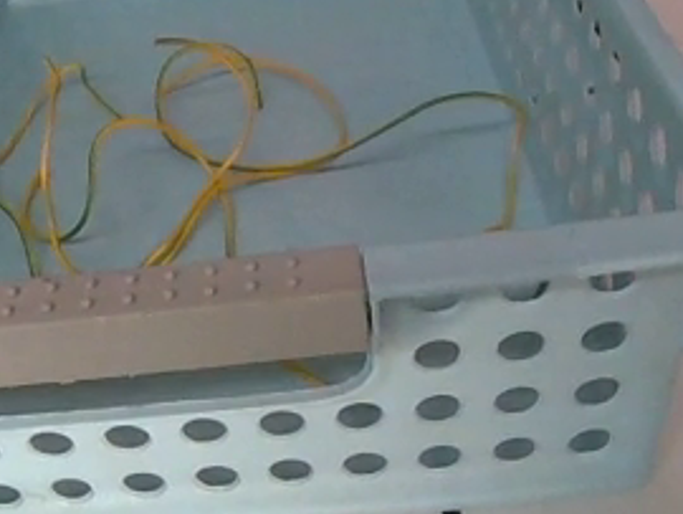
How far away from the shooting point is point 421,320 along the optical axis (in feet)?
0.55

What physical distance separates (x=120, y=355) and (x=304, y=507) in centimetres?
7.0

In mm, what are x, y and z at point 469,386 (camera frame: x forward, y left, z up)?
(182, -22, -22)

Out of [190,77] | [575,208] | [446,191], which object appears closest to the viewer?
[575,208]

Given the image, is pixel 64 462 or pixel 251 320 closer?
pixel 251 320

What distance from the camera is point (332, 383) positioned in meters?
0.18

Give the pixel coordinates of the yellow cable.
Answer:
[198, 140]

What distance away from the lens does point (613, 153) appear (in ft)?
0.72

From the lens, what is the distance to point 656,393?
19.1cm

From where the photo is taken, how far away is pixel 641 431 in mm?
202

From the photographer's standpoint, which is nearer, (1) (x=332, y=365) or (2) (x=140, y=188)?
(1) (x=332, y=365)

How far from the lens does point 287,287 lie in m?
0.15

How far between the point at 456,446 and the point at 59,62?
0.24 meters

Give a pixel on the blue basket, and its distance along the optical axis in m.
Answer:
(117,310), 0.152 m

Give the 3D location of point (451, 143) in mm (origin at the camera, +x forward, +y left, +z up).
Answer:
(312, -34, 36)

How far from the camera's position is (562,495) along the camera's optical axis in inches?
8.59

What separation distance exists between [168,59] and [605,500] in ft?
0.68

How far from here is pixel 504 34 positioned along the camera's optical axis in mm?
319

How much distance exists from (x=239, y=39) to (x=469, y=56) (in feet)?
0.28
